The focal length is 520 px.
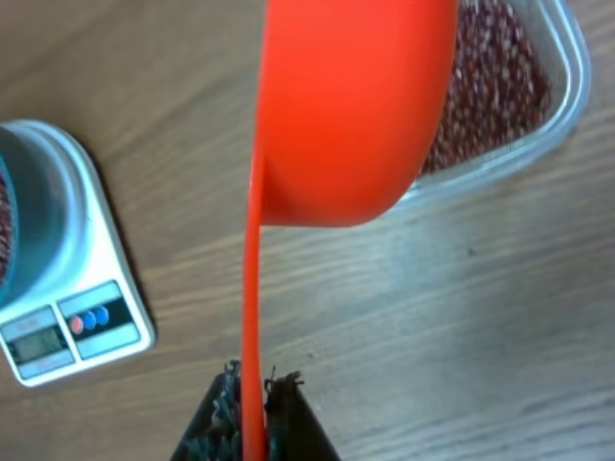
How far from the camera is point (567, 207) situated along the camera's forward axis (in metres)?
0.332

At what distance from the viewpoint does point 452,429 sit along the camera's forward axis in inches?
14.28

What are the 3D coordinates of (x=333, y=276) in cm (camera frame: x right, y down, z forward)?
(1.8, 3.3, 37.9)

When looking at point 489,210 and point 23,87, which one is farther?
point 23,87

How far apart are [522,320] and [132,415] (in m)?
0.320

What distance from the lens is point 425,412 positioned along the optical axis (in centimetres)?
36.7

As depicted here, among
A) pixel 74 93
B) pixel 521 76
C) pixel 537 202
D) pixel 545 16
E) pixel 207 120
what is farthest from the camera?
pixel 74 93

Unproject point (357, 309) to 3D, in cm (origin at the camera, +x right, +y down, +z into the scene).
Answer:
(3.5, 5.6, 37.6)

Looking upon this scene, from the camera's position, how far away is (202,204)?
1.328 feet

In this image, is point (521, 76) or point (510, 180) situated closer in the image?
point (521, 76)

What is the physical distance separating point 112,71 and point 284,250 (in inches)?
8.27

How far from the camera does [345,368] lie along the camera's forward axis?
1.253 feet

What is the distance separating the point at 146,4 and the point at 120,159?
128mm

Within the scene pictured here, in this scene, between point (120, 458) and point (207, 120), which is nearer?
point (207, 120)

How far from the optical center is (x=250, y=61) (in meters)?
0.384

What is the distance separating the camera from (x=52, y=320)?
17.01 inches

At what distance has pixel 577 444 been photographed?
0.341 metres

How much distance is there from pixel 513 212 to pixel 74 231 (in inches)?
12.67

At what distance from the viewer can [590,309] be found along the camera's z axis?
33.3cm

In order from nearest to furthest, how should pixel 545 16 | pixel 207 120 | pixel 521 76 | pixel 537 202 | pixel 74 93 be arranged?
pixel 545 16 → pixel 521 76 → pixel 537 202 → pixel 207 120 → pixel 74 93

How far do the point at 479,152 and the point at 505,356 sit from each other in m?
0.136

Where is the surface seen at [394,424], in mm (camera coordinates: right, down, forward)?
(60, 136, 374)

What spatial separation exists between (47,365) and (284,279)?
233 mm
